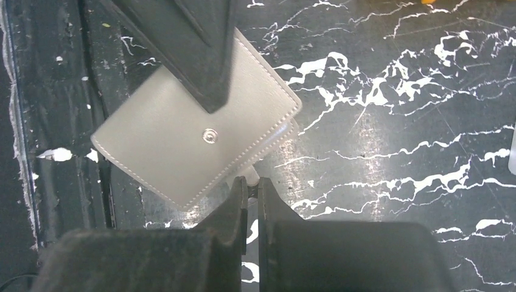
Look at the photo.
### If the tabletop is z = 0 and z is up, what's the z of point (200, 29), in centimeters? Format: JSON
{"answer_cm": 13.5}

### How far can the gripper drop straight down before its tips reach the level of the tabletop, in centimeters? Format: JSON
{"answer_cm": 10.7}

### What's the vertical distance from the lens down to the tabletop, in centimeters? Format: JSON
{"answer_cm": 25.6}

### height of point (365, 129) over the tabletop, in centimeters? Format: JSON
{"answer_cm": 0.0}

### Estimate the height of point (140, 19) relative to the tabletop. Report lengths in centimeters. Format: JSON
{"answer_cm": 14.0}

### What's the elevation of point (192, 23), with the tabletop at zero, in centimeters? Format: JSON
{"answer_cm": 13.6}

